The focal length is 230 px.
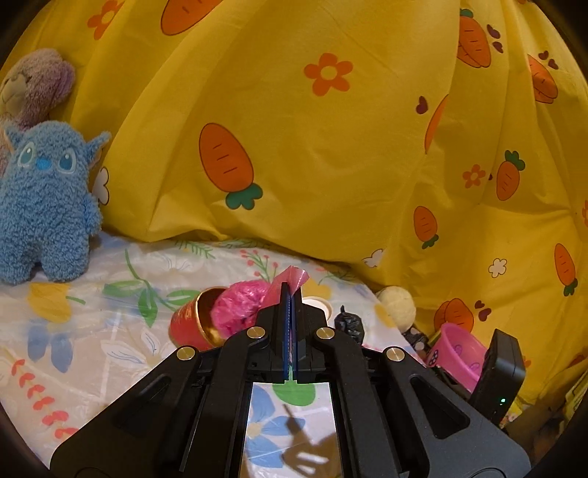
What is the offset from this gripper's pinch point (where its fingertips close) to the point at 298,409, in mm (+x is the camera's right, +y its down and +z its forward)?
(9, 171, 75)

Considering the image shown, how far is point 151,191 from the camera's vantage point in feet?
0.768

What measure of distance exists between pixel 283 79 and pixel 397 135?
204 millimetres

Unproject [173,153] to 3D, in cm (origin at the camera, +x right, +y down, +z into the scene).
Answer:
(-13.8, -9.5, 22.5)

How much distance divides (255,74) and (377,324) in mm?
511

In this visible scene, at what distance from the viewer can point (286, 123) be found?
0.332 m

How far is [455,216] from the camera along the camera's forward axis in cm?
56.4

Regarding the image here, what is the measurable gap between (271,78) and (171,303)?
359mm

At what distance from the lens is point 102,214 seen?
23.9 cm

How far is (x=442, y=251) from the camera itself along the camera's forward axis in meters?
0.632

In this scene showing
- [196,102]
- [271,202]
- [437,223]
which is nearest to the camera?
[196,102]

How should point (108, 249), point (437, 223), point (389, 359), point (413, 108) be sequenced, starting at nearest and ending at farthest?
1. point (389, 359)
2. point (108, 249)
3. point (413, 108)
4. point (437, 223)

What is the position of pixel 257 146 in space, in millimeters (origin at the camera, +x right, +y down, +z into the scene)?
(-55, -146, 348)

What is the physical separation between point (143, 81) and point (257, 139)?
0.210 m

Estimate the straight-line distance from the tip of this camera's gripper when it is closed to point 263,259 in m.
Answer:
0.285

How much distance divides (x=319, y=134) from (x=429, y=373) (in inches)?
13.72

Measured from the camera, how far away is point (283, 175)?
1.226 ft

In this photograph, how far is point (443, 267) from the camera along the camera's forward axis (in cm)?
63.3

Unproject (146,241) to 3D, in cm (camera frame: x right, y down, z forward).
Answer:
(-21.5, 1.0, 28.3)

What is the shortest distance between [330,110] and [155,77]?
263mm

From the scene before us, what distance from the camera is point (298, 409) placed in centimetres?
20.4

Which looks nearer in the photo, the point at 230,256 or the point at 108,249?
the point at 108,249

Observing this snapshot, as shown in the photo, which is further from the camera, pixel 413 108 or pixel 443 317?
pixel 443 317

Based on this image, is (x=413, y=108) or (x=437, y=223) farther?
(x=437, y=223)

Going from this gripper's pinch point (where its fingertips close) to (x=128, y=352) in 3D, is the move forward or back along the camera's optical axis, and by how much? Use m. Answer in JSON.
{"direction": "forward", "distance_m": 0.034}

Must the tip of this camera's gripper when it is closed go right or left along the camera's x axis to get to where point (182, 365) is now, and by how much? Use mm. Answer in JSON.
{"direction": "left", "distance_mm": 36}

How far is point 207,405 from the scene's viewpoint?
0.045 m
